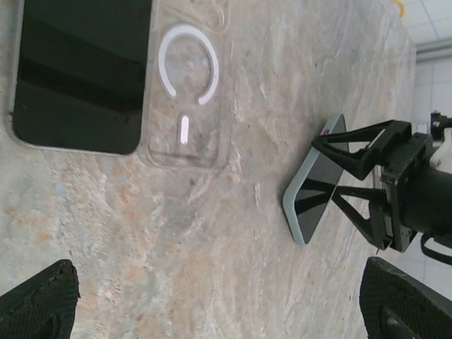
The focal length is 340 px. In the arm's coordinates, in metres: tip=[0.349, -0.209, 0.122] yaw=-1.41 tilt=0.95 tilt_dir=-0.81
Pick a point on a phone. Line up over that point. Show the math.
Phone: pixel (80, 61)
Going straight down, the gripper lands at: (46, 225)
Offset right in the picture ≈ 0.014 m
Offset up in the picture ≈ 0.083 m
Picture right, in the arm's axes = (cos(yaw), sin(yaw)) = (cos(-1.41), sin(-1.41)) = (0.160, -0.987)
Picture up, in the arm's axes = (-sin(yaw), cos(yaw)) = (0.987, 0.160)
Move = offset right · picture right + offset up · picture up = 0.014 · (0.160, -0.987) + 0.083 · (0.987, 0.160) = (0.084, -0.001) m
Goal = tip + move = (0.349, -0.209) + (0.084, -0.001) = (0.433, -0.210) m
Length of the move = √(0.084² + (-0.001)²) = 0.084 m
Already lined up (within 0.02 m)? 0.084 ≥ 0.02, so no
